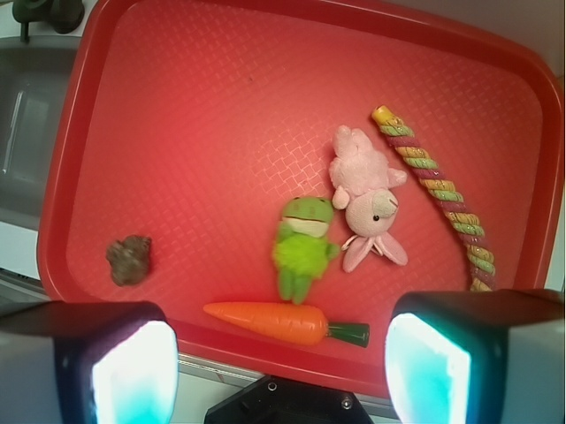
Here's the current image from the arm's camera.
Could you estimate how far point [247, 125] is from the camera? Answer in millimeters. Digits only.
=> 237
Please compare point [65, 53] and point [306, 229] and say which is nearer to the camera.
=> point [306, 229]
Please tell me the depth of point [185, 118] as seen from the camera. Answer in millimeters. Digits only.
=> 240
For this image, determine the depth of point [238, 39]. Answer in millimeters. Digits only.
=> 236
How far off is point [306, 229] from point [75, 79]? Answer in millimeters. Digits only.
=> 228
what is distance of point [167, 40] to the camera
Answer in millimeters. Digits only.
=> 239
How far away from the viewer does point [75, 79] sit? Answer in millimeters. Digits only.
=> 233
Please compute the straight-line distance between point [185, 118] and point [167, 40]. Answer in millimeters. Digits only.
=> 71
